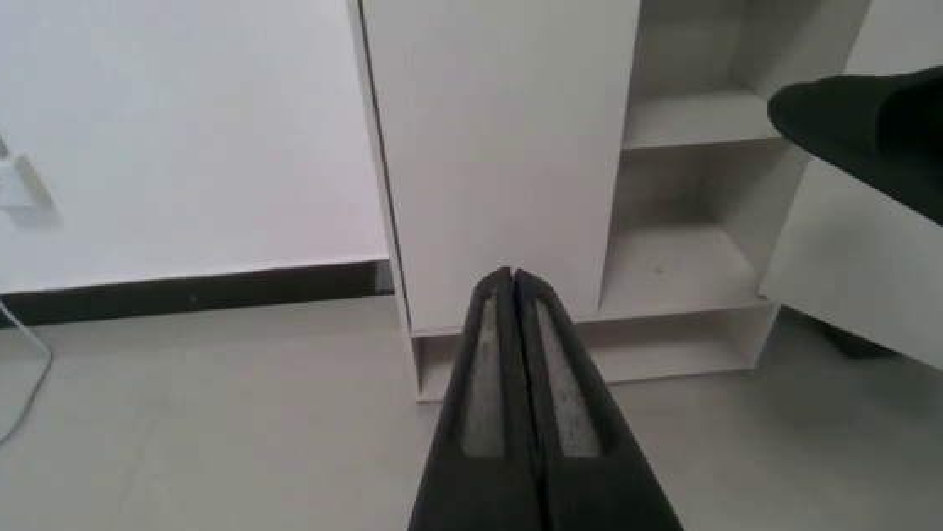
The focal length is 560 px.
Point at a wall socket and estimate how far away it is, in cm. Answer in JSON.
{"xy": [5, 183], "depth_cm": 67.8}
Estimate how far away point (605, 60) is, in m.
0.44
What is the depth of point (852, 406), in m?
0.67
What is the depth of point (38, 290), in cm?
79.2
